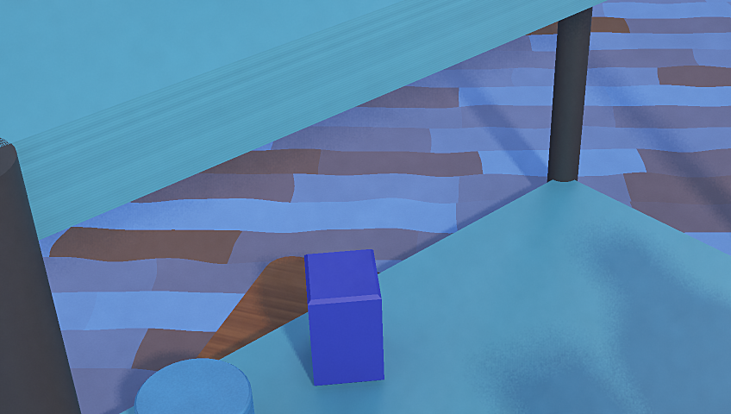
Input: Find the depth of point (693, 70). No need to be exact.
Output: About 685 mm.
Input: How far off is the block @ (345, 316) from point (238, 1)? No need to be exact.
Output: About 236 mm.
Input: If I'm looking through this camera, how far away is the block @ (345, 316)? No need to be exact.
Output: About 402 mm.
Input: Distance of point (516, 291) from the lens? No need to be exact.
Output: About 469 mm.
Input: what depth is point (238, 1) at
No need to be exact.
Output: About 180 mm.
